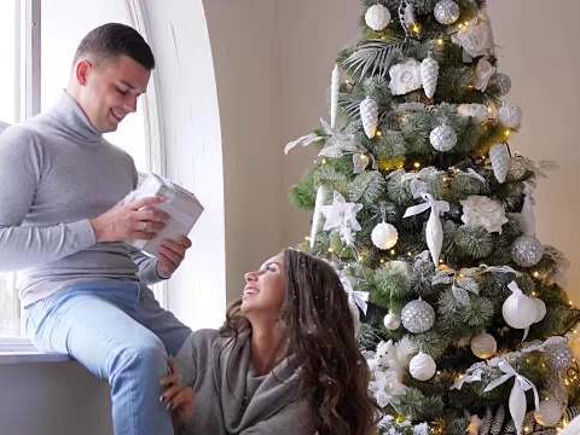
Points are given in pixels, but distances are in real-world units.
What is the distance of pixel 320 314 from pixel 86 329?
55cm

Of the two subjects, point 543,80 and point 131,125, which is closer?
point 131,125

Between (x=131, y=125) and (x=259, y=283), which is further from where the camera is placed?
(x=131, y=125)

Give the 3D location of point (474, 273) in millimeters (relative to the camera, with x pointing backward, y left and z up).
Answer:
(-2908, -514, -157)

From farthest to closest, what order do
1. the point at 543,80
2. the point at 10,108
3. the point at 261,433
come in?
1. the point at 543,80
2. the point at 10,108
3. the point at 261,433

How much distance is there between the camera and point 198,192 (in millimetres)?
3521

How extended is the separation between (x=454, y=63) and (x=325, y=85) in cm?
113

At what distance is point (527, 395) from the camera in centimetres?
288

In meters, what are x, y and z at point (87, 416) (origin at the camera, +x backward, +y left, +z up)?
(-2.55, 0.49, -0.48)

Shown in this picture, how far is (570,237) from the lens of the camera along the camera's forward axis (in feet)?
13.2

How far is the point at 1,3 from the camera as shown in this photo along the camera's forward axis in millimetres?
2824

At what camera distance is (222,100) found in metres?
3.53

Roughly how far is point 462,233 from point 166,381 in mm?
1111

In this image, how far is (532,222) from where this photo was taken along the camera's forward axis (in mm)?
3039

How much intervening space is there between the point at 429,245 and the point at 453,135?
1.04 feet

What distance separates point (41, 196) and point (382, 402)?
1.08m

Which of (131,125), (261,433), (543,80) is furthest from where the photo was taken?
(543,80)

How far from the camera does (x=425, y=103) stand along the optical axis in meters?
3.09

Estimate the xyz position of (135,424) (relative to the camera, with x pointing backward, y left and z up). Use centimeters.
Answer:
(-206, 30, -41)

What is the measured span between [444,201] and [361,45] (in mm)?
579

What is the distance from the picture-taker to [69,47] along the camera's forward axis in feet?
10.2

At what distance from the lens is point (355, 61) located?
10.3 ft

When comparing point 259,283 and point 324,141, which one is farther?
point 324,141
